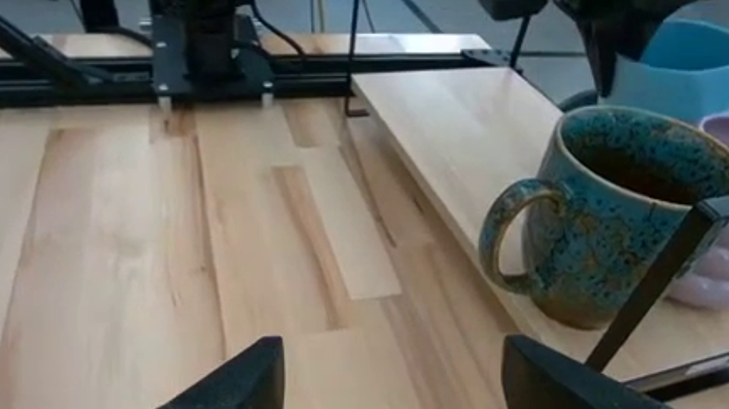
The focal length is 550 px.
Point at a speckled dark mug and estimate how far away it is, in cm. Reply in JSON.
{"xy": [601, 227], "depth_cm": 27.7}
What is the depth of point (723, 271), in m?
0.34
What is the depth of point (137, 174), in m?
0.49
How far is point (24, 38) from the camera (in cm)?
51.4
